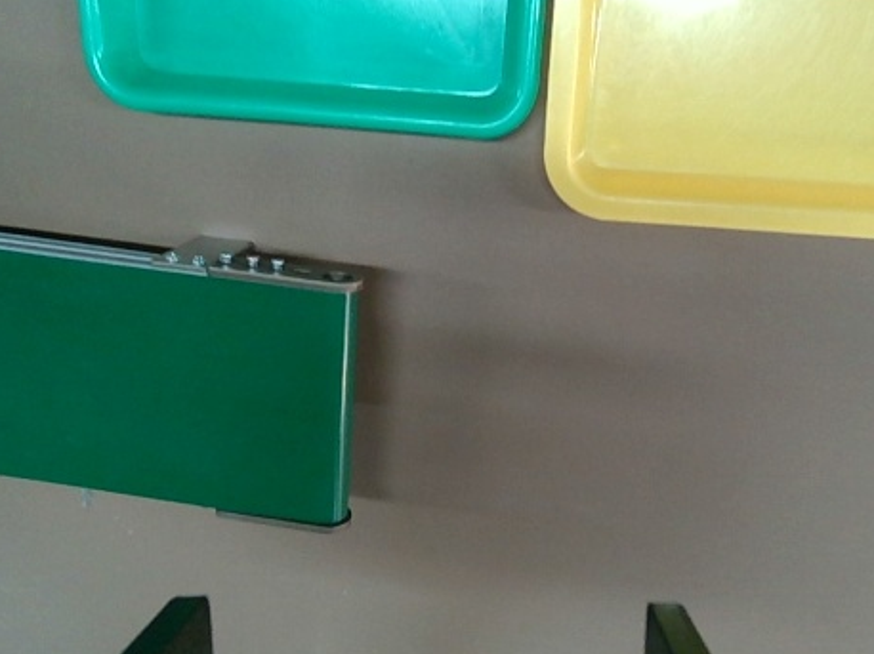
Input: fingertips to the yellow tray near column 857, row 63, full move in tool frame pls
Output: right by 21.3cm, up by 18.6cm, forward by 24.9cm
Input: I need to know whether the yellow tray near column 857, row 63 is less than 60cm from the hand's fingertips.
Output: yes
